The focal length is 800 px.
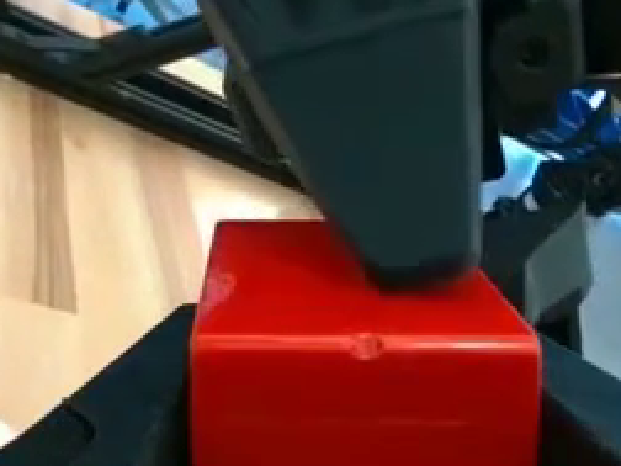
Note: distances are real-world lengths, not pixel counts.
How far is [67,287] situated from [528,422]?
335 mm

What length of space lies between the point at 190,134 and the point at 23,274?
236 mm

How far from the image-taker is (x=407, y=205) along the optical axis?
0.295 feet

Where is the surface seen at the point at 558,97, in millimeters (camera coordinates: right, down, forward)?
(52, -29, 171)

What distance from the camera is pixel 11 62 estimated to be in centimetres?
50.8

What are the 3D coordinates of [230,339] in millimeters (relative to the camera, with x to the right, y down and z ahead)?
(-8, 10, 75)

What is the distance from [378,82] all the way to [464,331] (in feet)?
0.114

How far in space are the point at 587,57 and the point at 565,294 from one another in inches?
2.07

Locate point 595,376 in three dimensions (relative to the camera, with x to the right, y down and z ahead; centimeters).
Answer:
(2.9, 1.5, 8.4)

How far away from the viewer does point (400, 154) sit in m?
0.093

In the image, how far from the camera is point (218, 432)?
0.248ft

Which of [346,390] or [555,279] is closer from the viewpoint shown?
[346,390]

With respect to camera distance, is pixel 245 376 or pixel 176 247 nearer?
pixel 245 376

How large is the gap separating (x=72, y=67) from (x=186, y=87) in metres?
0.107

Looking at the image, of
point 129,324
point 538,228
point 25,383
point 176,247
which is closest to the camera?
point 538,228

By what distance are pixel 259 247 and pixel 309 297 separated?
0.75 inches

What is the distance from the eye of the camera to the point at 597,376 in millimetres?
84

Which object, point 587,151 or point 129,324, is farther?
point 587,151

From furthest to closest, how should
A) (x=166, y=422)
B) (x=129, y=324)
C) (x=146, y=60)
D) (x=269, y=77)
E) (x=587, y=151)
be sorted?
(x=587, y=151) > (x=146, y=60) > (x=129, y=324) > (x=269, y=77) > (x=166, y=422)

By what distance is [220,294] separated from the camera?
8.6 centimetres

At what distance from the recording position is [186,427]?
0.078m

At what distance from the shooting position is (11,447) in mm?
66

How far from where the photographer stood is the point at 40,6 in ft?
1.989
